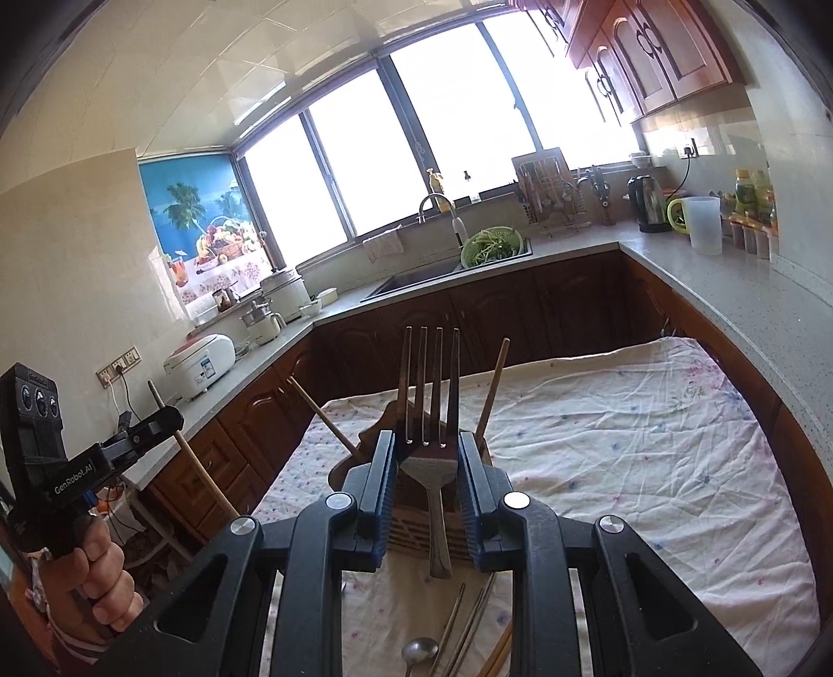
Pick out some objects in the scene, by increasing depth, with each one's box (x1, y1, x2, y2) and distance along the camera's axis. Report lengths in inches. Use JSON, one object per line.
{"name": "brown utensil basket", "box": [328, 443, 491, 563], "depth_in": 11.2}
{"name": "black electric kettle", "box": [628, 175, 671, 233], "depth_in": 35.1}
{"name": "white rice cooker", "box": [163, 334, 235, 400], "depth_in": 43.9}
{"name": "metal dish rack", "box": [512, 148, 589, 231], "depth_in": 50.2}
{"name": "green colander", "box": [461, 226, 525, 268], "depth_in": 54.8}
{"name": "yellow bottle", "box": [426, 168, 450, 213], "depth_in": 61.3}
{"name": "kitchen sink", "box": [362, 240, 532, 301], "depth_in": 65.4}
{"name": "white rice cooker", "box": [260, 268, 310, 322], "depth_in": 68.1}

